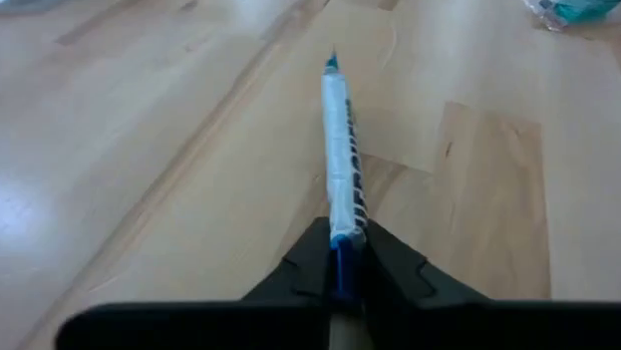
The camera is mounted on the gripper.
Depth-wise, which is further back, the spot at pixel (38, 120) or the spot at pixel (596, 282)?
the spot at pixel (38, 120)
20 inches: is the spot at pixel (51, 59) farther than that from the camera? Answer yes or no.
no
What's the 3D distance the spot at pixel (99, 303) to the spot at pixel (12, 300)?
1.0 inches
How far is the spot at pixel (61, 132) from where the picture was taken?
5.1 inches
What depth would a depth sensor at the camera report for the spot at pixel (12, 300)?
3.6 inches
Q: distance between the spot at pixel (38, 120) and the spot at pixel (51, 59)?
1.7 inches
